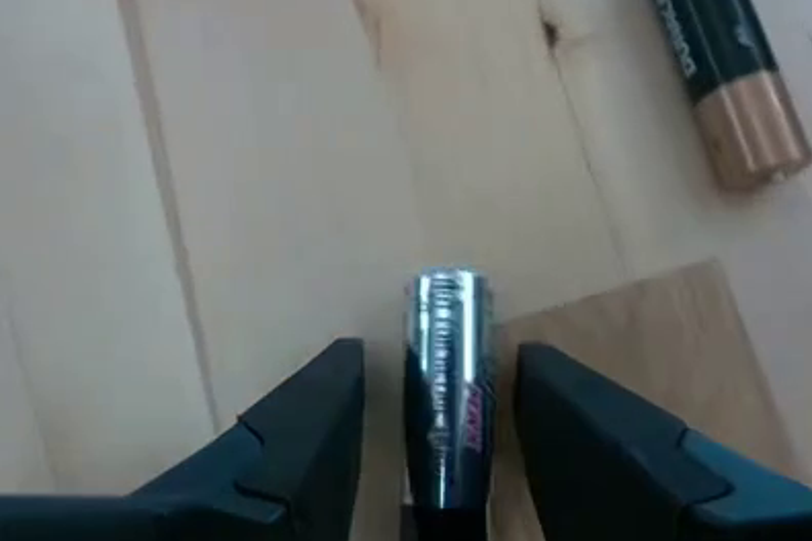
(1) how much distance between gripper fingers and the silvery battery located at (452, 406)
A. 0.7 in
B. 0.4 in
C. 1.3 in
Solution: C
